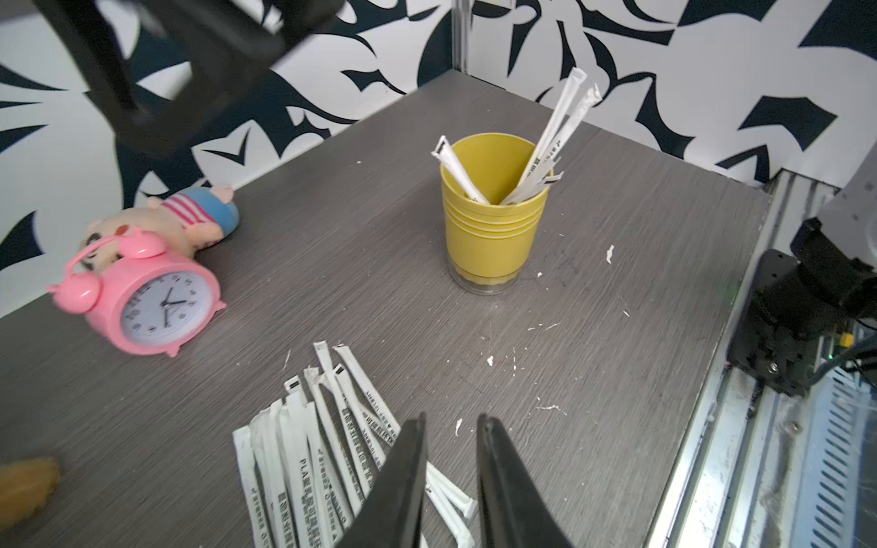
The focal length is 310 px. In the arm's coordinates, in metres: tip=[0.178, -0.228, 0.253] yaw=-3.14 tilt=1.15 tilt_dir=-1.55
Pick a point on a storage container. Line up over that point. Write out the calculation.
Storage container: pixel (493, 222)
Where the gripper would land: (454, 497)
Gap right in the picture ≈ 0.043 m
Gap up in the picture ≈ 0.202 m
Picture right, in the arm's axes = (cos(yaw), sin(yaw)) = (cos(-3.14), sin(-3.14)) = (-1.000, -0.002)
Picture up, in the arm's axes = (-sin(yaw), cos(yaw)) = (0.002, -1.000)
Move = gap right × picture right + gap up × picture up = 0.043 × (-1.000, -0.002) + 0.202 × (0.002, -1.000) = (-0.043, -0.202) m
Target = tip + move = (0.178, -0.228) + (-0.043, -0.202) = (0.135, -0.430) m
Distance to move = √((-0.043)² + (-0.202)²) = 0.207 m
Lined up already (within 0.02 m)? 0.207 ≥ 0.02, so no
